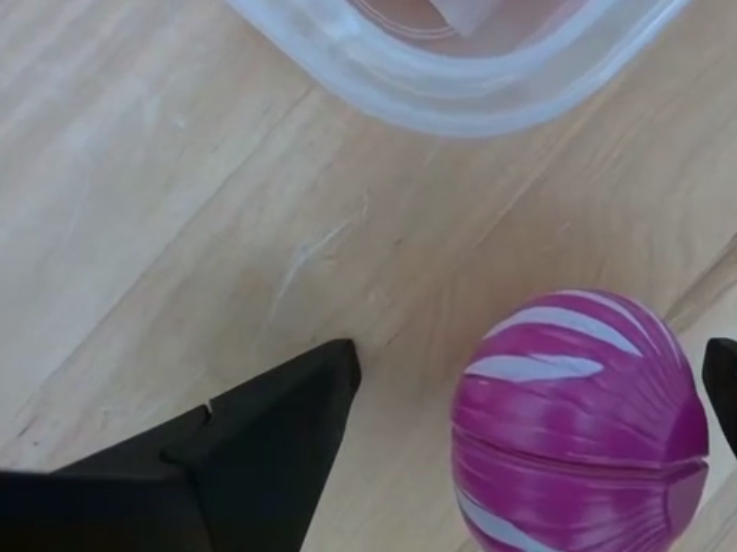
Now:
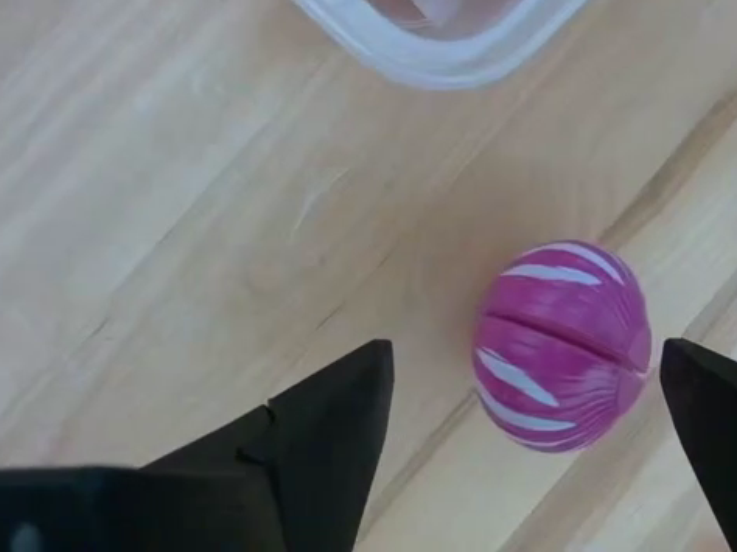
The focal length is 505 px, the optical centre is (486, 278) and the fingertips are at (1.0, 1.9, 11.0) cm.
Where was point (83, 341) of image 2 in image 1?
[4, 446]
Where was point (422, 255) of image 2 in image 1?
[441, 333]
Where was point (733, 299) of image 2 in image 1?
out of view
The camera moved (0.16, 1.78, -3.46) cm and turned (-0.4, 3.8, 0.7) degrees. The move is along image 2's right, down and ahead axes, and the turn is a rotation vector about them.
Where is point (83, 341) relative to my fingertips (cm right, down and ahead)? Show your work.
Match in image 1: (4, 446)
Lens distortion: small
With the camera's turn undone = (4, 446) rotated by (0.4, -3.8, -0.7) degrees = (-61, 460)
Disparity in x = -61 - 83 = -144 px
Pixels from centre = -61 - 486 = -547 px
Depth = (focal length * move right - pixels from centre * move ahead) / disparity = (505 * 0.16 - (-547) * (-3.46)) / (-144) = (80.8 - 1892.62) / (-144) = -1811.82 / (-144) = 12.6 cm
Right of the camera = (x - centre x) * depth / focal length = (83 - 486) * 12.6 / 505 = -10.1 cm
Down from the camera = (y - centre y) * depth / focal length = (341 - 278) * 12.6 / 505 = 1.6 cm
From the fingertips = (right, down, depth) - fingertips = (-10.1, 1.6, 12.6) - (1.0, 1.9, 11.0) = (-11.1, -0.3, 1.6) cm
Would closing now pinch that exact spot? no
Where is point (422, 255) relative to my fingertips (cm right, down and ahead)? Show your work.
Match in image 1: (441, 333)
Lens distortion: small
With the camera's turn undone = (441, 333) rotated by (0.4, -3.8, -0.7) degrees = (408, 331)
Disparity in y = 331 - 255 = 76 px
Pixels from centre = 331 - 278 = 53 px
Depth = (focal length * move down - pixels from centre * move ahead) / disparity = (505 * 1.78 - 53 * (-3.46)) / 76 = (898.9 - (-183.38)) / 76 = 1082.28 / 76 = 14.2 cm
Right of the camera = (x - centre x) * depth / focal length = (422 - 486) * 14.2 / 505 = -1.8 cm
Down from the camera = (y - centre y) * depth / focal length = (255 - 278) * 14.2 / 505 = -0.6 cm
From the fingertips = (right, down, depth) - fingertips = (-1.8, -0.6, 14.2) - (1.0, 1.9, 11.0) = (-2.8, -2.5, 3.2) cm
Would closing now pinch that exact spot? no
